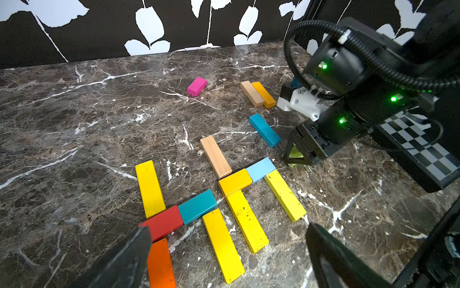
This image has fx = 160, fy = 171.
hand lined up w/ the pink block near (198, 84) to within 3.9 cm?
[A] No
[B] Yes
A
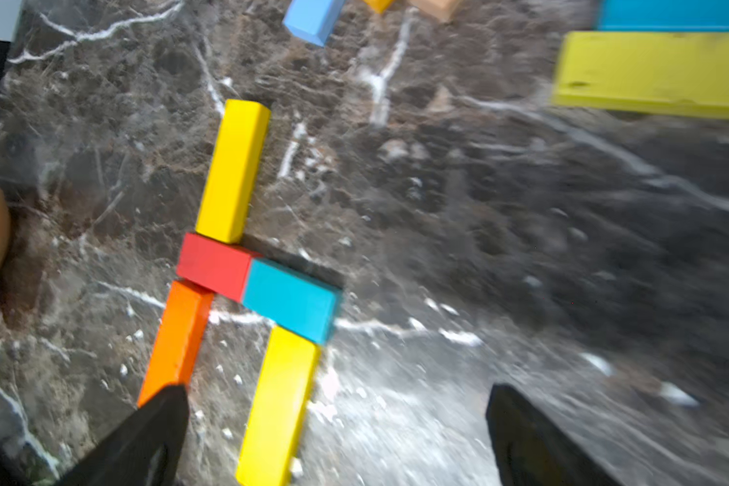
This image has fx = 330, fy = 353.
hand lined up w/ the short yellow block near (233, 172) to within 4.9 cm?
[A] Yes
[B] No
B
